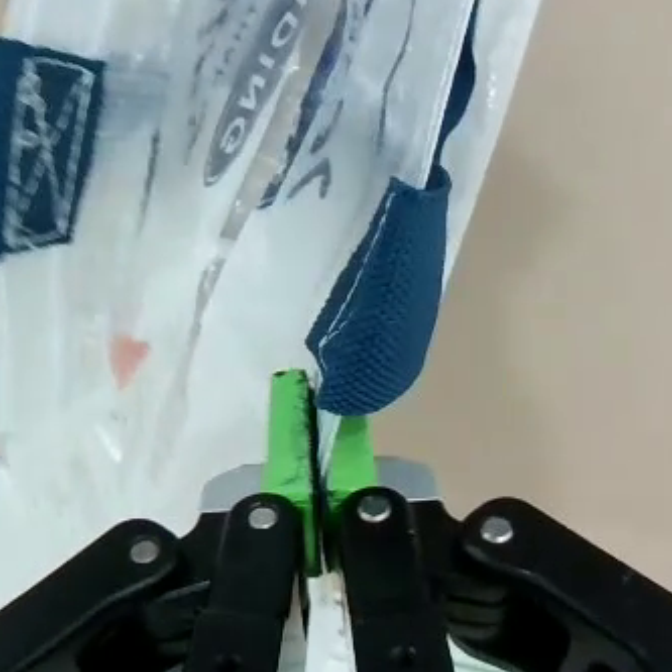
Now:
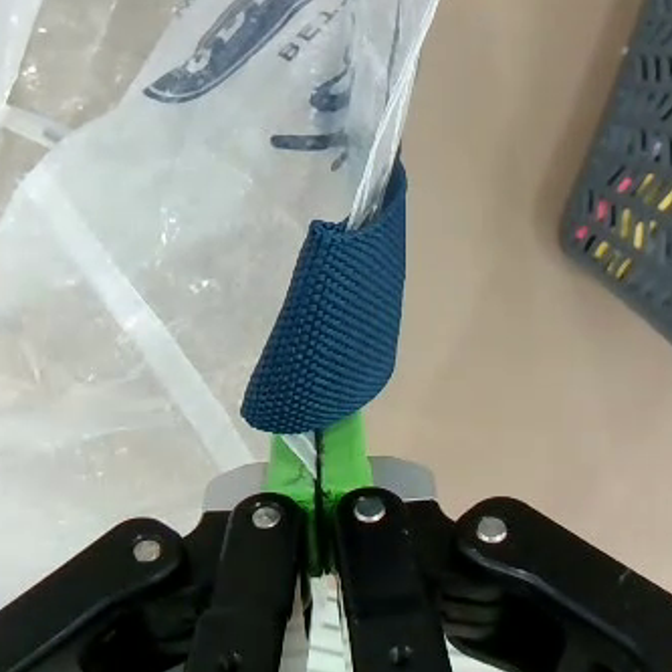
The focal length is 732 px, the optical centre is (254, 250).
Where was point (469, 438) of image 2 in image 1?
[530, 455]
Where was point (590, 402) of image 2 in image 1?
[658, 412]
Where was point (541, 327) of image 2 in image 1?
[594, 338]
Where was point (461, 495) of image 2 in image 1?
hidden
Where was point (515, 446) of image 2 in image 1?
[581, 462]
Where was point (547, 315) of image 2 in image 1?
[599, 325]
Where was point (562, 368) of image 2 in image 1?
[621, 378]
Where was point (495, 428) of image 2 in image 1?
[557, 444]
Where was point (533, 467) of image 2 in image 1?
[604, 482]
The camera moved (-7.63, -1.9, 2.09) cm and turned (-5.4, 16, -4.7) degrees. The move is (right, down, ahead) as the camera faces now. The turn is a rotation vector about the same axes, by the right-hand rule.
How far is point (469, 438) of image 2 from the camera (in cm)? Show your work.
Match in image 1: (530, 455)
Lens distortion: too large to triangulate
Depth ≈ 34.6 cm
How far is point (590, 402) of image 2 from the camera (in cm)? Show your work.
Match in image 1: (658, 412)
Lens distortion: too large to triangulate
Depth ≈ 34.7 cm
